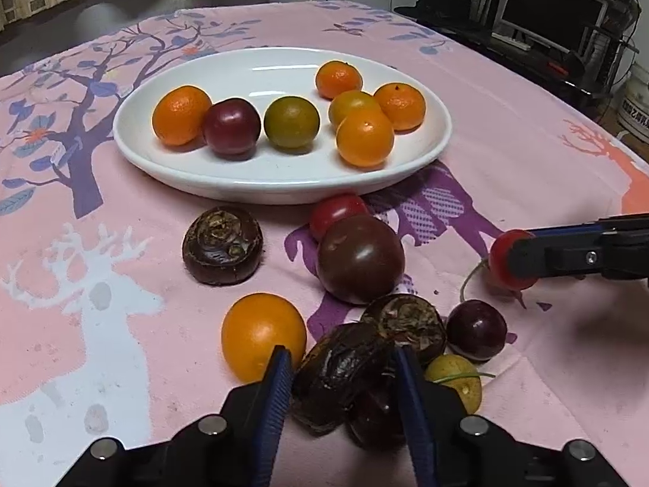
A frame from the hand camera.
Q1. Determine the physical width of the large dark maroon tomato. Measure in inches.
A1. about 1.6 inches

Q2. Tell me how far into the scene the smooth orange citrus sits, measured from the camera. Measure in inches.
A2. about 5.1 inches

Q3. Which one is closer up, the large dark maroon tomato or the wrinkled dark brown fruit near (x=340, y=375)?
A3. the wrinkled dark brown fruit

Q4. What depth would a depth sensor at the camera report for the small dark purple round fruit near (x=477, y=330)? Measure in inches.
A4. about 5.9 inches

